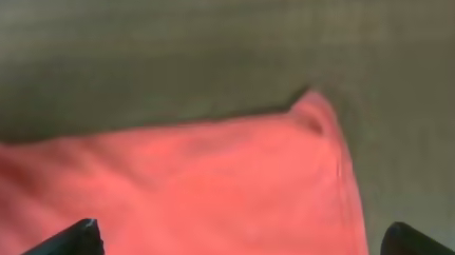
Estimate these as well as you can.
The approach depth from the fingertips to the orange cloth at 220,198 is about 0.14 metres.
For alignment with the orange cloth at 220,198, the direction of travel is left.
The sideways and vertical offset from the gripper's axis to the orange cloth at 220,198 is 0.02 metres left and 0.10 metres down.
